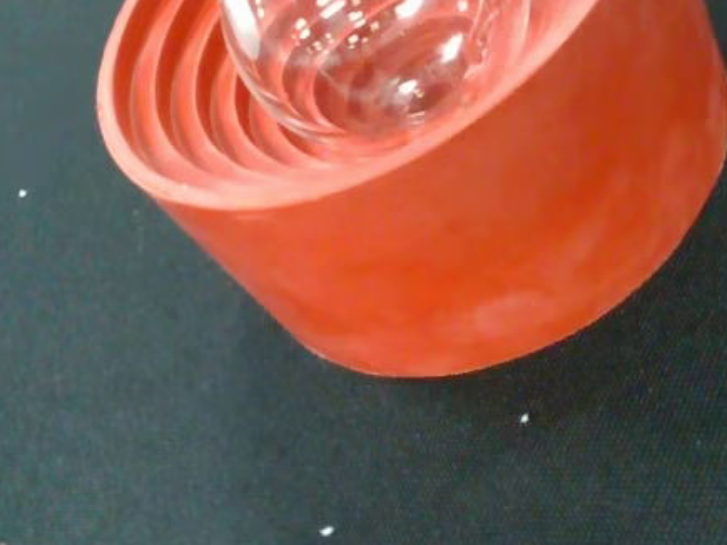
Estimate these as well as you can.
Input: camera to the point at (510, 121) distance pls
In mm, please.
Output: Approx. 127 millimeters.
Input: what is distance of the point at (395, 321) to the camera
In mm, please.
Output: Approx. 154 millimeters.
Input: What's the distance to the point at (594, 173) from the camera position (mm)?
Output: Approx. 141 millimeters.
Input: Identify the one closer to the camera: the point at (318, 74) or the point at (458, 201).
Output: The point at (458, 201).
Input: How far from the point at (594, 173) is the point at (458, 201) (mm)?
Output: Approx. 21 millimeters.
Input: What distance is the point at (590, 482) from the camera at (mm)?
Output: Approx. 147 millimeters.
Input: What depth would a depth sensor at the camera report for the point at (208, 174) (mm)?
Output: Approx. 153 millimeters.
